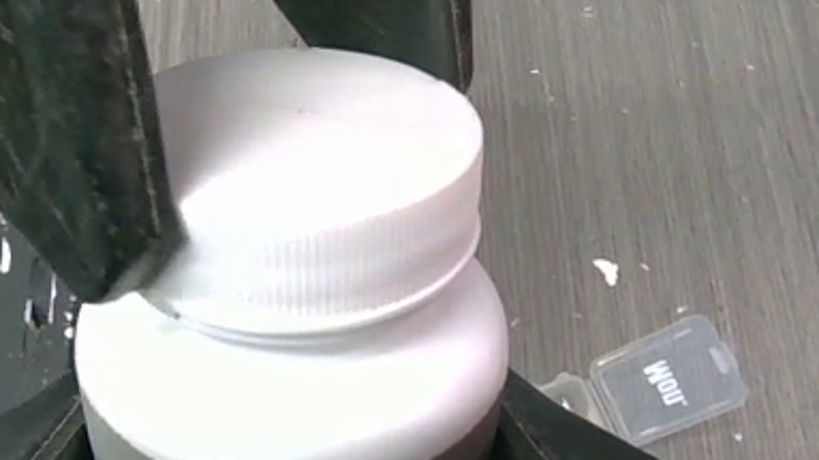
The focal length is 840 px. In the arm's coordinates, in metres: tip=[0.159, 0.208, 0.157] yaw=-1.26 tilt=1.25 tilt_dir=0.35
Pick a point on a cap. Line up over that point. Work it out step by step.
Cap: pixel (321, 167)
Going straight down, the gripper lands at: (294, 354)
Gap right in the image ≈ 0.010 m
Gap up in the image ≈ 0.000 m
Image right, in the arm's axes = (cos(yaw), sin(yaw)) = (cos(-1.26), sin(-1.26)) = (0.306, -0.952)
Image up, in the arm's axes = (-sin(yaw), cos(yaw)) = (0.952, 0.306)
Move = gap right * image right + gap up * image up = 0.010 * (0.306, -0.952) + 0.000 * (0.952, 0.306) = (0.003, -0.010) m
Goal = tip + move = (0.159, 0.208) + (0.003, -0.010) = (0.162, 0.198) m
Length of the move = sqrt(0.003^2 + (-0.010)^2) = 0.010 m
Lined up before moving (within 0.02 m)? 0.010 < 0.02, so yes
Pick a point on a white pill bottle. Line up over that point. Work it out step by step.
White pill bottle: pixel (291, 394)
Going straight down, the gripper lands at: (294, 354)
Gap right in the image ≈ 0.007 m
Gap up in the image ≈ -0.020 m
Image right, in the arm's axes = (cos(yaw), sin(yaw)) = (cos(-1.26), sin(-1.26)) = (0.306, -0.952)
Image up, in the arm's axes = (-sin(yaw), cos(yaw)) = (0.952, 0.306)
Move = gap right * image right + gap up * image up = 0.007 * (0.306, -0.952) + (-0.020) * (0.952, 0.306) = (-0.017, -0.013) m
Goal = tip + move = (0.159, 0.208) + (-0.017, -0.013) = (0.142, 0.195) m
Length of the move = sqrt((-0.017)^2 + (-0.013)^2) = 0.021 m
Lined up before moving (within 0.02 m)? 0.021 >= 0.02, so no
